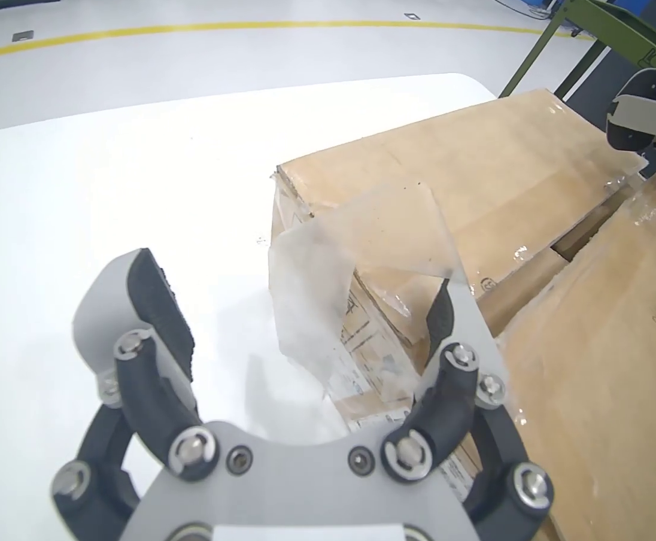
Comparing the spot at pixel column 118, row 465 with the spot at pixel column 534, row 17, the nearer to the camera is the spot at pixel column 118, row 465.
Between the spot at pixel column 139, row 93 and the spot at pixel column 258, row 337, the one closer to the camera is the spot at pixel column 258, row 337.
Of the spot at pixel column 254, row 39 and the spot at pixel column 145, row 426, the one farther from the camera is the spot at pixel column 254, row 39.
A straight line from the spot at pixel column 139, row 93 to the spot at pixel column 145, row 426 would be 1.73 meters long.
Measured from the camera, the spot at pixel column 352, row 64 is 1.82 meters away.
